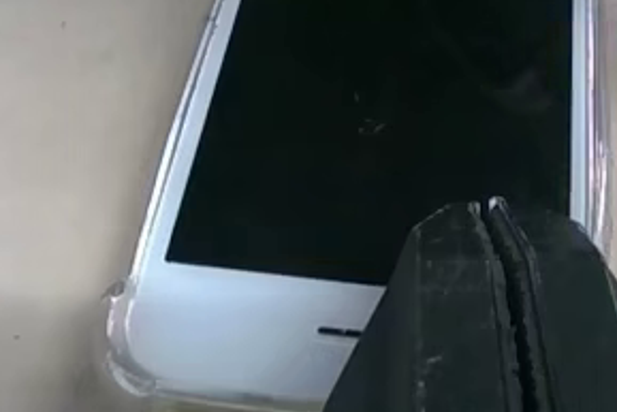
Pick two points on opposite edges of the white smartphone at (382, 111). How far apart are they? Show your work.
Real span ≈ 6.4 cm
Opposite edges: (175, 119), (604, 103)
Span in pixels = √((604 − 175)² + (119 − 103)²) = 429 px
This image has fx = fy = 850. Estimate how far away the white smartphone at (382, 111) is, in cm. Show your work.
Distance from the camera = focal length × real span ÷ span in pixels = 850 × 6.4 ÷ 429 = 12.7 cm
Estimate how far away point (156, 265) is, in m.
0.111
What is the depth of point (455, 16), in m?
0.136
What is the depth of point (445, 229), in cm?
9.0
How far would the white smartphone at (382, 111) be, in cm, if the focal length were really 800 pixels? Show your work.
Distance from the camera = focal length × real span ÷ span in pixels = 800 × 6.4 ÷ 429 = 11.9 cm
